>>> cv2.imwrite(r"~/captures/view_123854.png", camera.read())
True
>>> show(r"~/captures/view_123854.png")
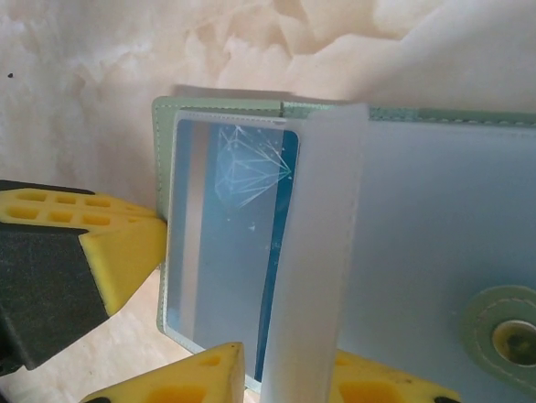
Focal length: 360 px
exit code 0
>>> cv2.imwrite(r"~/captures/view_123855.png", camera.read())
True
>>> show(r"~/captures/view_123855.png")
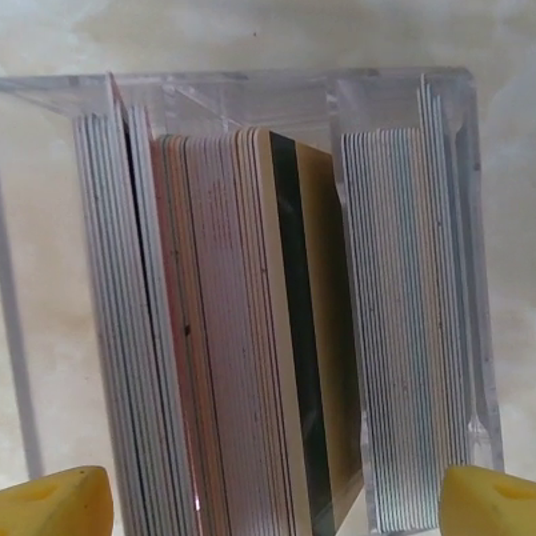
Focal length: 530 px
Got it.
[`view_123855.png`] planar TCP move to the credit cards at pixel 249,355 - left 0.5 cm, up 2.2 cm
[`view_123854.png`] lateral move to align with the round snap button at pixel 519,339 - right 5.1 cm
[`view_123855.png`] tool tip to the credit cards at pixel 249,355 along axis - 1.0 cm
